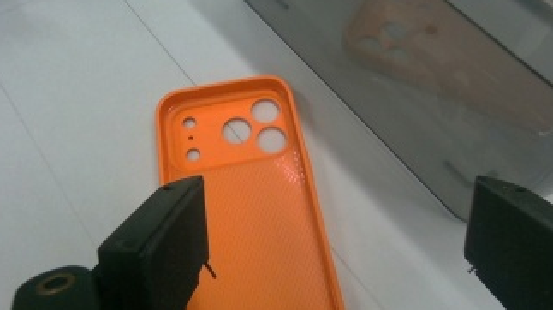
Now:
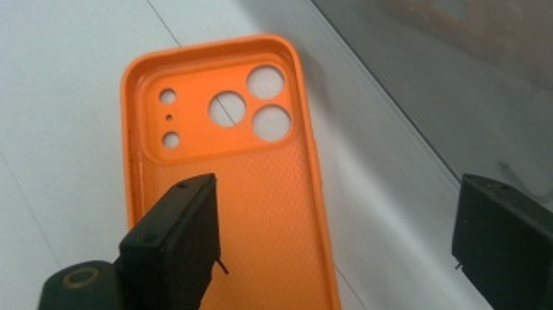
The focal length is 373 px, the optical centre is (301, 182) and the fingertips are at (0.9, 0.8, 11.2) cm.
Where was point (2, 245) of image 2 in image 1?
[51, 242]
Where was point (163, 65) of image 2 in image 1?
[186, 100]
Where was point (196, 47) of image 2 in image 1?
[212, 85]
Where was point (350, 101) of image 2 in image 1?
[330, 124]
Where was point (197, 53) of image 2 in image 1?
[213, 90]
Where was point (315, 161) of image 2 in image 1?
[309, 168]
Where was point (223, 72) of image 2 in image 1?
[232, 104]
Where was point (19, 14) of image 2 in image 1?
[67, 67]
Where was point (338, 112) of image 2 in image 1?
[322, 132]
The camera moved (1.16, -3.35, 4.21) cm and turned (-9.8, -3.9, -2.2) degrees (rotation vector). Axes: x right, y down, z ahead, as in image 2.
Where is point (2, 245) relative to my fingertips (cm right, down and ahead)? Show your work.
Same point in image 1: (51, 242)
Lens distortion: small
Corrected for the turn = (51, 242) rotated by (9.8, 3.9, 2.2) degrees = (88, 168)
Shift in x = 88 - 2 = 86 px
Pixels from centre = 88 - 301 = -213 px
Depth = (focal length * move right - pixels from centre * move ahead) / shift = (373 * 1.16 - (-213) * 4.21) / 86 = (432.68 - (-896.73)) / 86 = 1329.41 / 86 = 15.5 cm
Right of the camera ≈ -12.6 cm
Down from the camera ≈ 2.7 cm
Offset = (right, down, depth) - fingertips = (-12.6, 2.7, 15.5) - (0.9, 0.8, 11.2) = (-13.5, 1.9, 4.3) cm
Is that point where the fingertips would close? no
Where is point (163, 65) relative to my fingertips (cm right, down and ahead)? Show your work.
Same point in image 1: (186, 100)
Lens distortion: small
Corrected for the turn = (186, 100) rotated by (9.8, 3.9, 2.2) degrees = (212, 28)
Shift in x = 212 - 163 = 49 px
Pixels from centre = 212 - 301 = -89 px
Depth = (focal length * move right - pixels from centre * move ahead) / shift = (373 * 1.16 - (-89) * 4.21) / 49 = (432.68 - (-374.69)) / 49 = 807.37 / 49 = 16.5 cm
Right of the camera = (x - centre x) * depth / focal length = (163 - 301) * 16.5 / 373 = -6.1 cm
Down from the camera = (y - centre y) * depth / focal length = (65 - 182) * 16.5 / 373 = -5.2 cm
Offset = (right, down, depth) - fingertips = (-6.1, -5.2, 16.5) - (0.9, 0.8, 11.2) = (-7.0, -6.0, 5.3) cm
Is that point where the fingertips would close? no
